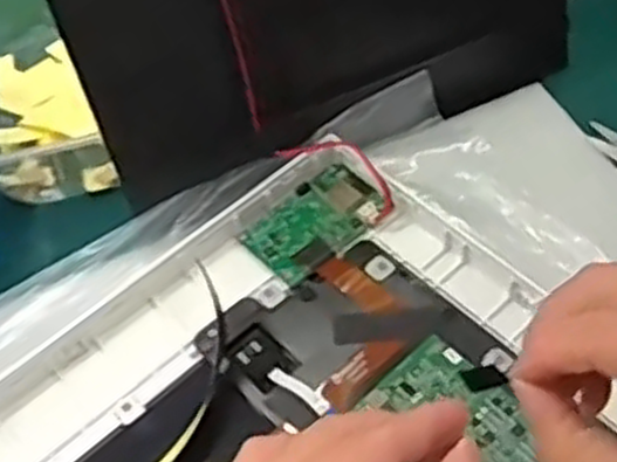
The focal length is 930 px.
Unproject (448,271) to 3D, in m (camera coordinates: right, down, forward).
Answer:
(0.064, 0.019, 0.418)

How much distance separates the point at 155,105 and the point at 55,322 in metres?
0.10

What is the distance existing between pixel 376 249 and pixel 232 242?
0.07 metres

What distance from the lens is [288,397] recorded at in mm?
380

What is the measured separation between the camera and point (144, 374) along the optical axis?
15.77 inches

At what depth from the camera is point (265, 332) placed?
0.40m

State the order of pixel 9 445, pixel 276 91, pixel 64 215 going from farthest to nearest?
1. pixel 64 215
2. pixel 276 91
3. pixel 9 445

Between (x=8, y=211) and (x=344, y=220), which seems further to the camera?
(x=8, y=211)

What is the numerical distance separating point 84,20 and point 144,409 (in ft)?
0.52

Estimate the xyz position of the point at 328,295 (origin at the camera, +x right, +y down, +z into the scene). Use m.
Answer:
(0.009, 0.028, 0.410)

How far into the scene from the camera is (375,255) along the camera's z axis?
42.0 cm

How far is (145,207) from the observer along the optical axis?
0.44m

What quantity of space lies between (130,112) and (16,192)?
99 millimetres

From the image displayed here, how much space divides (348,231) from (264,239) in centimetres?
3.9

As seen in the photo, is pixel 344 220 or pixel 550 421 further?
pixel 344 220

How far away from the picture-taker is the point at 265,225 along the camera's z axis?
17.19 inches

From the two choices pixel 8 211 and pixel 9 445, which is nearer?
pixel 9 445

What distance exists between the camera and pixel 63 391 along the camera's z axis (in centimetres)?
40.2

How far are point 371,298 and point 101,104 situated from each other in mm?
140

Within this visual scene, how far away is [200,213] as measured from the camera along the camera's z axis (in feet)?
1.46

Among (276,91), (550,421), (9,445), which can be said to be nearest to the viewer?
(550,421)

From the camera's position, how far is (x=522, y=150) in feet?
1.49

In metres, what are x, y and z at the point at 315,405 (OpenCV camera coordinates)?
(0.003, 0.069, 0.372)
